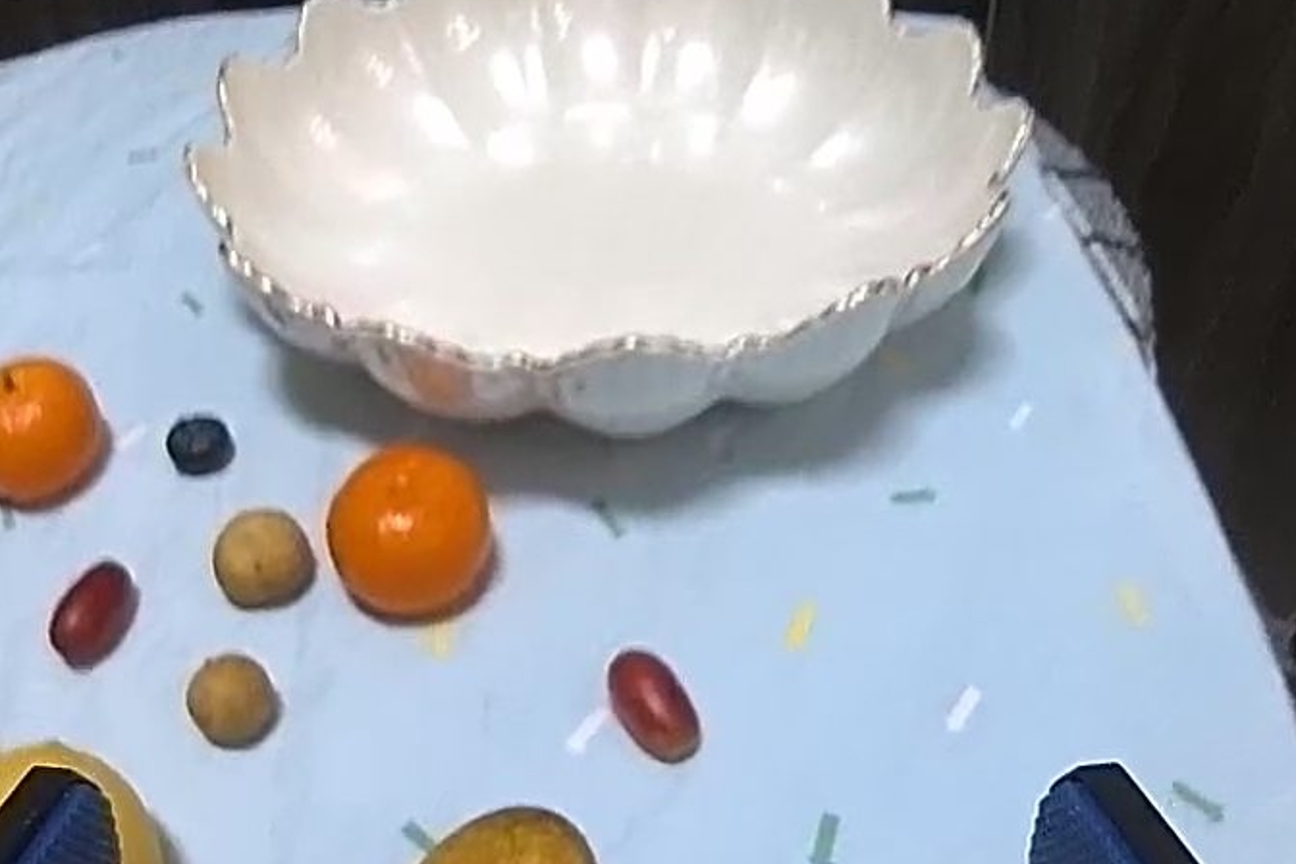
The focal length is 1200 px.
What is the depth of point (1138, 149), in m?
0.602
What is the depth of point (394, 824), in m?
0.276
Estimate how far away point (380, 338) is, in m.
0.303
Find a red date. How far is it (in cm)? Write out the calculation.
Pixel: (647, 697)
Opposite edges: (620, 652), (683, 758)
Apparent span = sqrt((683 - 620)**2 + (758 - 652)**2) = 123 px
Real span ~ 3.1 cm
Depth = focal length * real span / apparent span = 1200 * 3.1 / 123 = 30.2 cm
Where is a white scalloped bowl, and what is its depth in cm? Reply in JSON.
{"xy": [593, 184], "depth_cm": 46.2}
